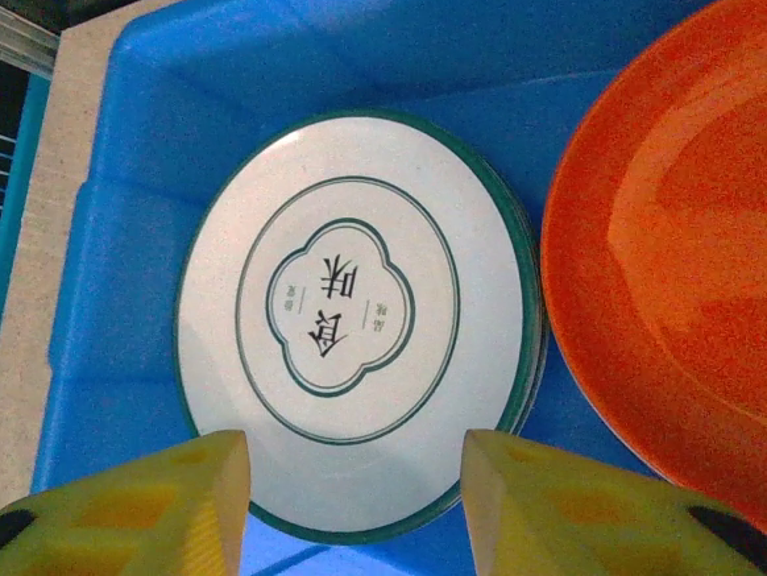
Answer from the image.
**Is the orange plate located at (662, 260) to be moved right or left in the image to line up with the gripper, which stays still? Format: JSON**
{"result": "left"}

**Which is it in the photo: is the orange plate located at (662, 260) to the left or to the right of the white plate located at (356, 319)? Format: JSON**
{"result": "right"}

